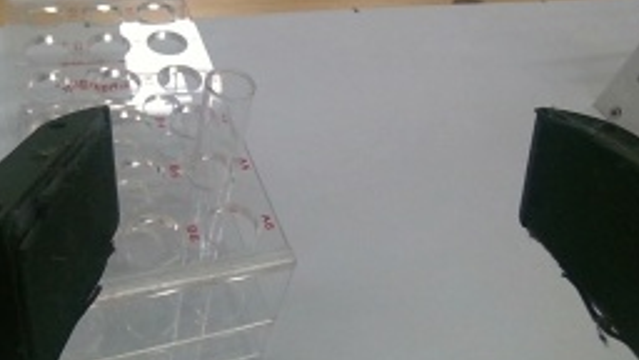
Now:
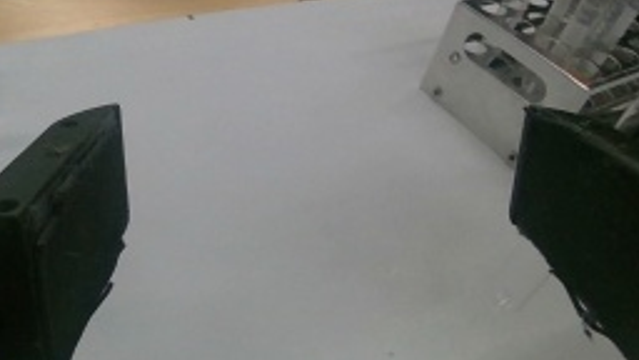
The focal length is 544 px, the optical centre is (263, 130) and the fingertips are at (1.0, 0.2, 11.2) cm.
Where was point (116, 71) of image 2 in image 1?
[287, 56]
